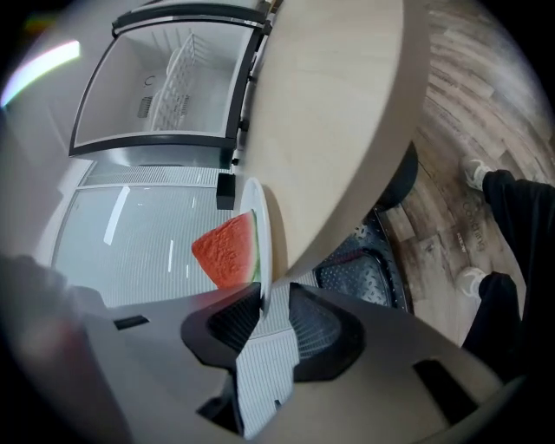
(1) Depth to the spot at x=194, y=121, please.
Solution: It's roughly 34.7 centimetres from the lens.
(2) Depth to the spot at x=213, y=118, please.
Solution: It's roughly 36.3 centimetres from the lens.
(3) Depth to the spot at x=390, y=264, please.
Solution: It's roughly 46.7 centimetres from the lens.
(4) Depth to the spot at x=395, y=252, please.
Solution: It's roughly 47.7 centimetres from the lens.
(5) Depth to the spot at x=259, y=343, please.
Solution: It's roughly 59.3 centimetres from the lens.
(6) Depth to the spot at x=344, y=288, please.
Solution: It's roughly 66.4 centimetres from the lens.
